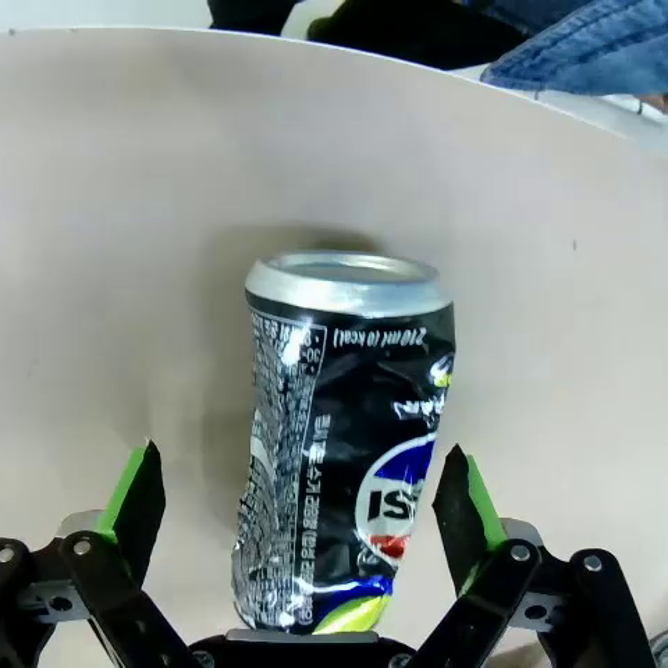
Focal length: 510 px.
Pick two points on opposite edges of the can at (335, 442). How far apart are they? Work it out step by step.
Physical size ≈ 4.7 cm
Edges: (250, 439), (432, 447)
Apparent size = √((432 - 250)² + (447 - 439)²) = 182 px
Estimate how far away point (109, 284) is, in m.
0.140
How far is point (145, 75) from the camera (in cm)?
12.3
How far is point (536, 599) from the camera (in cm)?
8.9
